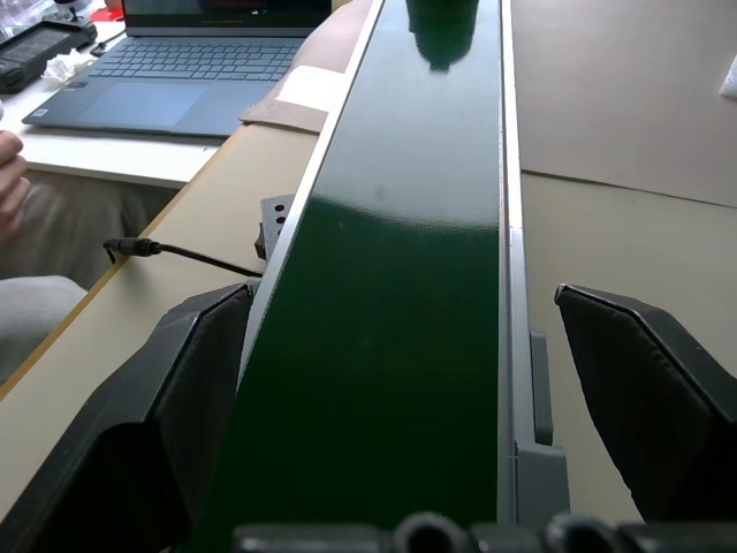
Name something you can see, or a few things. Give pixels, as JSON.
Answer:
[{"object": "thin black cable", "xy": [200, 257]}]

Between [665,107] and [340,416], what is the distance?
13.74 inches

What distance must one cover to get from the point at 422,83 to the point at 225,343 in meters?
0.187

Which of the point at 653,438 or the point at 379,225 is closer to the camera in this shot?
the point at 653,438

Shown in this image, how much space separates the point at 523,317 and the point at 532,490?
0.173 ft

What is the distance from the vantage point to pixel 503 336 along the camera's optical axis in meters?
0.144

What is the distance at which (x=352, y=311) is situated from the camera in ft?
0.504

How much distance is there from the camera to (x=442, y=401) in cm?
13.3

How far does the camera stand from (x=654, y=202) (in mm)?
271

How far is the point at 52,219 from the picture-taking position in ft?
1.510

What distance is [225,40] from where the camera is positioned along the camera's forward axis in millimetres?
579

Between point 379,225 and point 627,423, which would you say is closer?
point 627,423

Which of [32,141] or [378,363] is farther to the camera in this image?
[32,141]

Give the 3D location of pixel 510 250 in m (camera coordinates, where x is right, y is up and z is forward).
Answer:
(0.051, 0.010, 0.164)

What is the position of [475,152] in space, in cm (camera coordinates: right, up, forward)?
(4.5, 5.4, 19.5)

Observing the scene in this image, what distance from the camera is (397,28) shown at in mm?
266

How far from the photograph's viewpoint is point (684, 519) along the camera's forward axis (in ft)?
0.210

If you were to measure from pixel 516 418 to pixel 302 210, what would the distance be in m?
0.112
